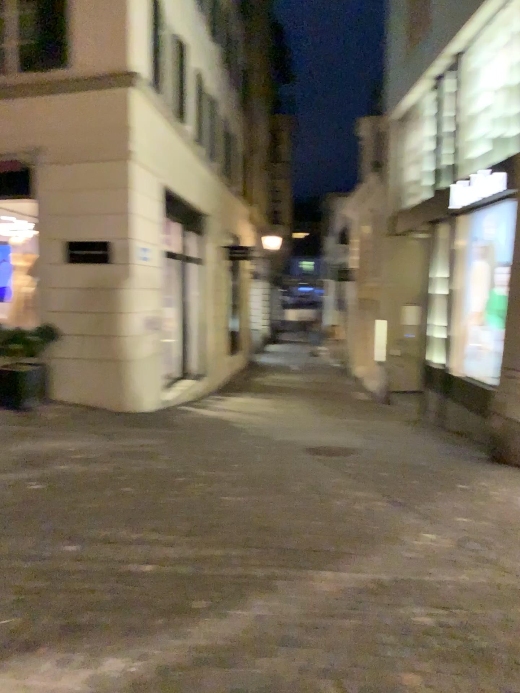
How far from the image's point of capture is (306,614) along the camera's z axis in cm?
271

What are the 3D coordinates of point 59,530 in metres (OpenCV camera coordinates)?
(-1.30, 1.25, 3.76)

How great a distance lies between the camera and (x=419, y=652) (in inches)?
95.6

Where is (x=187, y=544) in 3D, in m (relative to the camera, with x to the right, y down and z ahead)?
(-0.45, 1.28, 3.61)

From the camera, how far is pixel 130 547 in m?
3.52

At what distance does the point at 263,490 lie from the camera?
496 cm

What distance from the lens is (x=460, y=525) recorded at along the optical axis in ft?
13.7

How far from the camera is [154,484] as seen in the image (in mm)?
4953

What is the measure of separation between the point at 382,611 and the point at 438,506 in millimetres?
2023

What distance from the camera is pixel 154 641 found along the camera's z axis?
7.97 ft

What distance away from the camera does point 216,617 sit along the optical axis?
2654 millimetres

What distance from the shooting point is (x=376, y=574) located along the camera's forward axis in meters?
3.23

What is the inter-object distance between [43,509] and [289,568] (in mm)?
1976

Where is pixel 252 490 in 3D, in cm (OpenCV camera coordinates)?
(-6, 130, 495)
